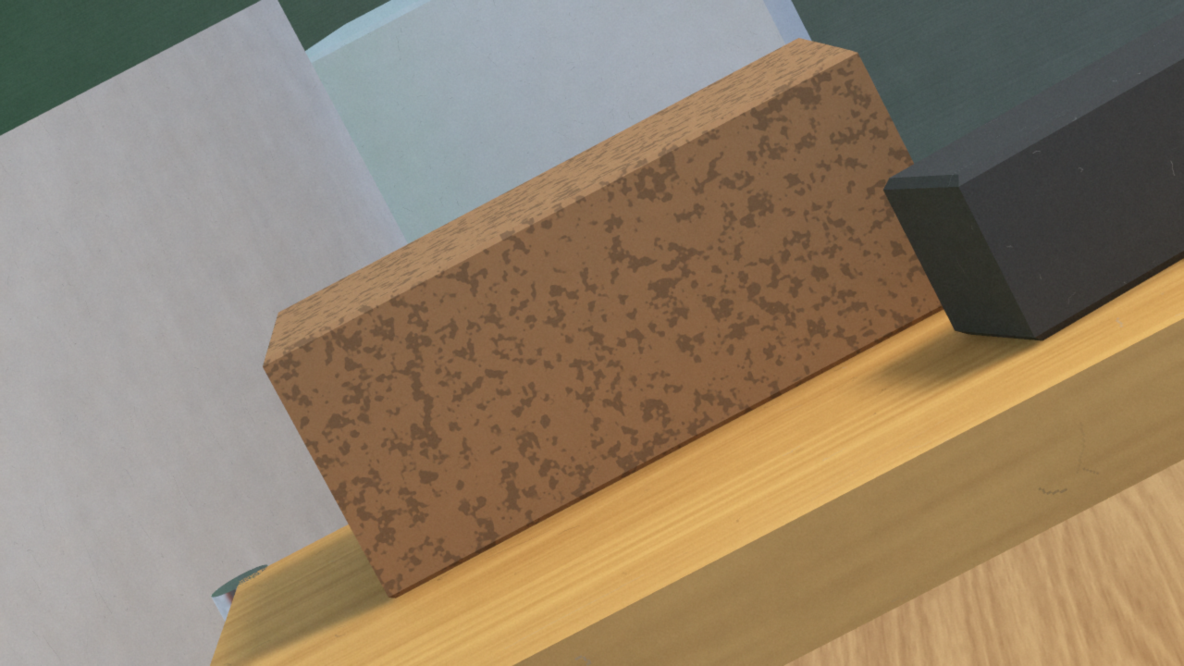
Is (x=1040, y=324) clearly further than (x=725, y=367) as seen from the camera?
No

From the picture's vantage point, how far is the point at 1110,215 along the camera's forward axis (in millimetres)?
400

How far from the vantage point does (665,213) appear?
44.4 centimetres

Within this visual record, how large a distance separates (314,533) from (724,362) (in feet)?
3.780

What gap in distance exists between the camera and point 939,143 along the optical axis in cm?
408.8

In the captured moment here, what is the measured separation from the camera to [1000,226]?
396 mm

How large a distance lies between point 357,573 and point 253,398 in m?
1.123

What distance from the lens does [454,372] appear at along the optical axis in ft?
1.461

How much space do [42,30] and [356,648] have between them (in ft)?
13.142

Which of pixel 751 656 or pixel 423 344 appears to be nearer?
pixel 751 656

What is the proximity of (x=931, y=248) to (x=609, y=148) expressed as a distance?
8.1cm

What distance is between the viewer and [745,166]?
0.444 m

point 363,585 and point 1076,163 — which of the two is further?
point 363,585

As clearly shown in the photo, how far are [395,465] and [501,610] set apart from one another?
1.77 inches

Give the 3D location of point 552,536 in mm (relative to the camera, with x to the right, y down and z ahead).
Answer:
(-6, 29, 437)

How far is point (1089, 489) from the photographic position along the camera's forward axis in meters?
0.376

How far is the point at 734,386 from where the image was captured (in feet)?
1.471

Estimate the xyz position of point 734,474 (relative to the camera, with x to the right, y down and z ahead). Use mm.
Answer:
(19, 19, 416)

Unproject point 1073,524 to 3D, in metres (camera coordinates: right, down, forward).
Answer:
(0.180, 0.071, 1.153)

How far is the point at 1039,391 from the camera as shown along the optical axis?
375 millimetres

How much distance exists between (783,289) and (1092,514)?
727 millimetres
